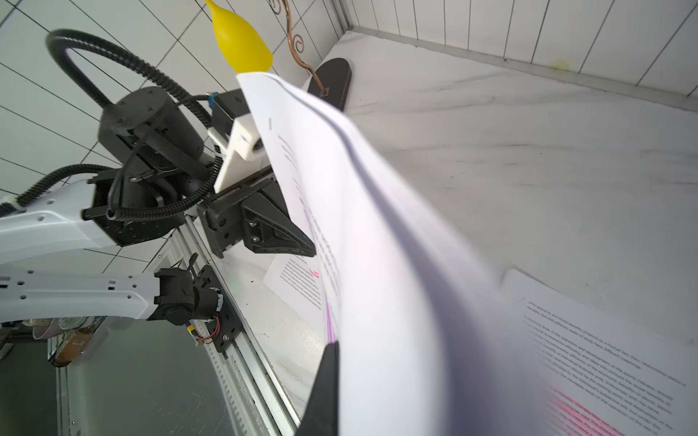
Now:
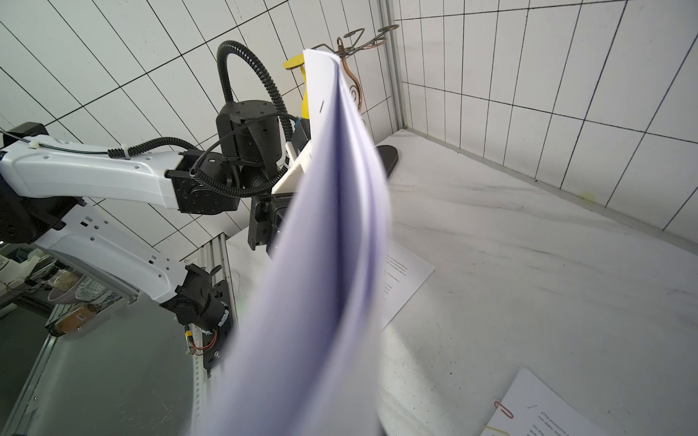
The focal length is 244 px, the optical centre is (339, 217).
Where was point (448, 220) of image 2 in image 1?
[418, 135]
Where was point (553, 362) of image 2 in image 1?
[536, 253]
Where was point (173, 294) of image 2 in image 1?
[155, 307]
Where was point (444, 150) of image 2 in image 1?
[400, 47]
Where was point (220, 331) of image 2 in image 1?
[221, 316]
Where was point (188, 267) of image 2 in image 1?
[157, 274]
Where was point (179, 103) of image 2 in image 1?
[53, 81]
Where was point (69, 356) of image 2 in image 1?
[86, 378]
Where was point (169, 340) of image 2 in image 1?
[176, 337]
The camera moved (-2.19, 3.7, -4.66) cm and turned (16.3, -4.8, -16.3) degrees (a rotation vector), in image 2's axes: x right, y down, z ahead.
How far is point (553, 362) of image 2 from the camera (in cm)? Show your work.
Same point in image 1: (536, 253)
Lens distortion: small, but non-square pixels can throw off triangulation
Estimated depth ~ 33.8 cm
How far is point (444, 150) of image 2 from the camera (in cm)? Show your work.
Same point in image 1: (400, 47)
Lens distortion: small, but non-square pixels can throw off triangulation
Estimated depth ~ 71.6 cm
